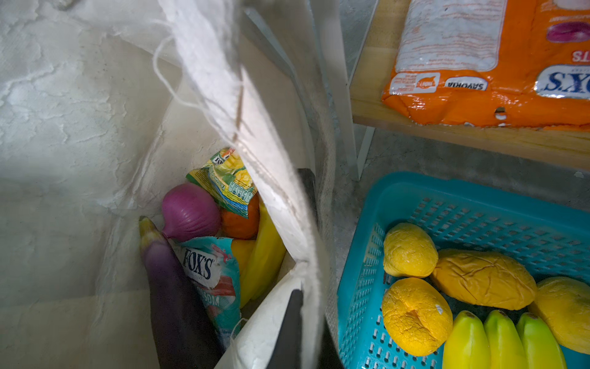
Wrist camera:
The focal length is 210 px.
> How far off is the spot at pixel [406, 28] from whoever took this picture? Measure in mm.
146 mm
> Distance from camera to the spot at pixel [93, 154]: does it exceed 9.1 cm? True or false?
True
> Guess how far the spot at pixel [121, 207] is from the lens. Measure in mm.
228 mm
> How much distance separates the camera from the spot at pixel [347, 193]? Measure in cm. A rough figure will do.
30 cm
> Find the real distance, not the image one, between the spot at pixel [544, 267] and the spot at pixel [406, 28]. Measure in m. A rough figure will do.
0.25 m
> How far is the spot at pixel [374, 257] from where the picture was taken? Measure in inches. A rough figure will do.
9 in
